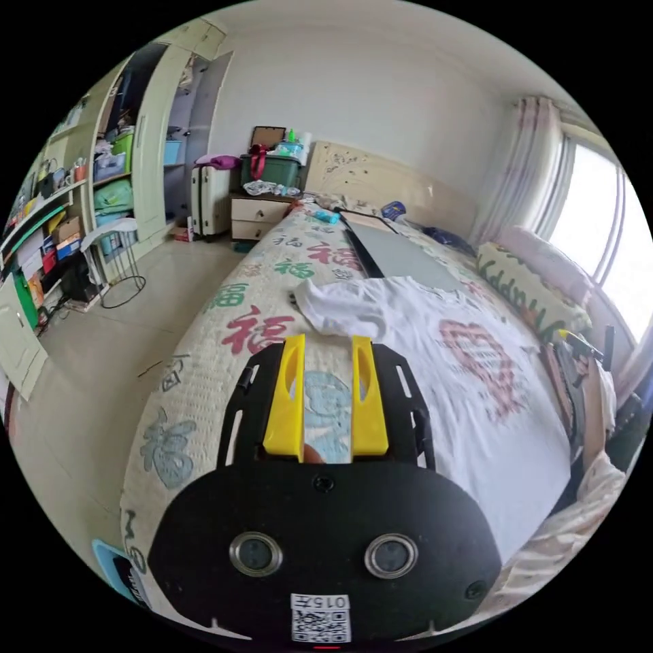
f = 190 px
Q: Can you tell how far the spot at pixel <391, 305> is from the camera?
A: The depth is 22.4 in.
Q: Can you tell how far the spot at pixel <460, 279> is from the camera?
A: The depth is 43.2 in.
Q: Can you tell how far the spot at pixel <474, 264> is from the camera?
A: The depth is 74.1 in.
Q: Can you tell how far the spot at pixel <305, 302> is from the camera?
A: The depth is 19.7 in.
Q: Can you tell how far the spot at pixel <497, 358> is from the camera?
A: The depth is 20.2 in.
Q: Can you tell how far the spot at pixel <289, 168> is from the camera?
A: The depth is 68.7 in.
